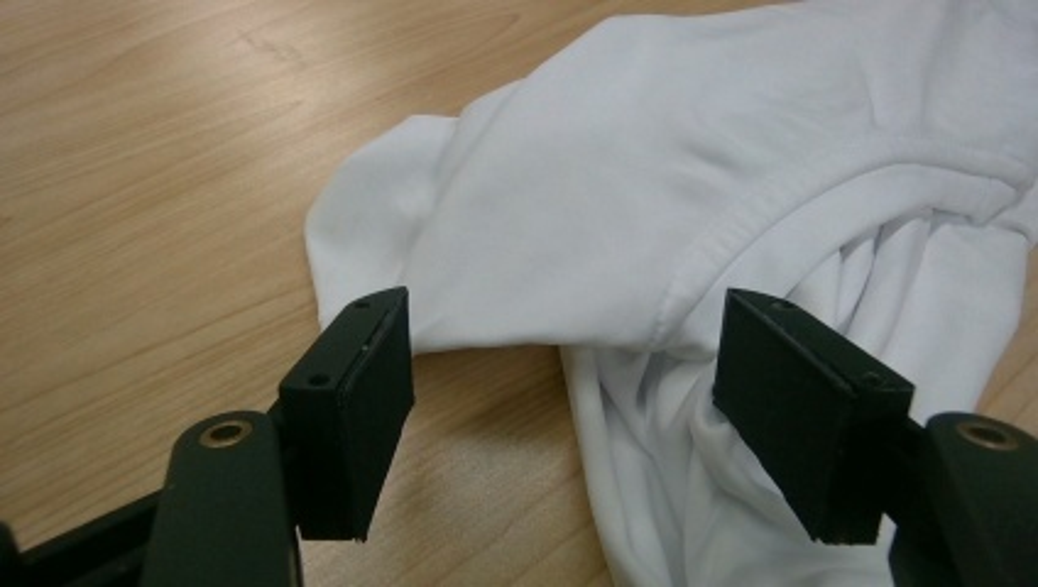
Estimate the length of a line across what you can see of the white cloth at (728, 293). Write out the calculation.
True size ≈ 19.3 cm
Edges: (319, 293), (1022, 293)
Apparent size = 1022 - 319 = 703 px
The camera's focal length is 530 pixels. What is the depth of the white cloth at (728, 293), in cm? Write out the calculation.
Distance from the camera = focal length * true size / apparent size = 530 * 19.3 / 703 = 14.6 cm
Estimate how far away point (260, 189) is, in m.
0.165
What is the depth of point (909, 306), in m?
0.134
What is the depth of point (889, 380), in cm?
6.6
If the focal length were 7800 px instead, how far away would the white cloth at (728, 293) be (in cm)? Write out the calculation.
Distance from the camera = focal length * true size / apparent size = 7800 * 19.3 / 703 = 214.1 cm
